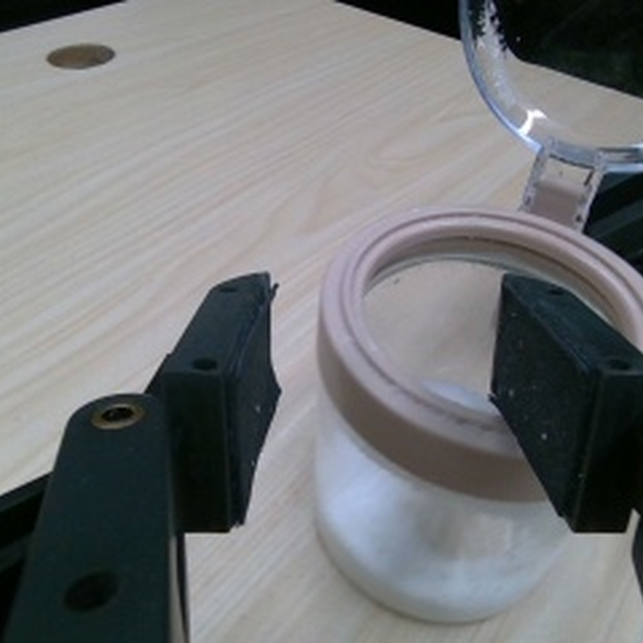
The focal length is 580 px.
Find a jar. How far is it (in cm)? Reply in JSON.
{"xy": [443, 529], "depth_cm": 13.4}
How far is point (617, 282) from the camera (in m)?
0.130
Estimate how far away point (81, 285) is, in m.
0.262
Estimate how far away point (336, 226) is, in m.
0.303
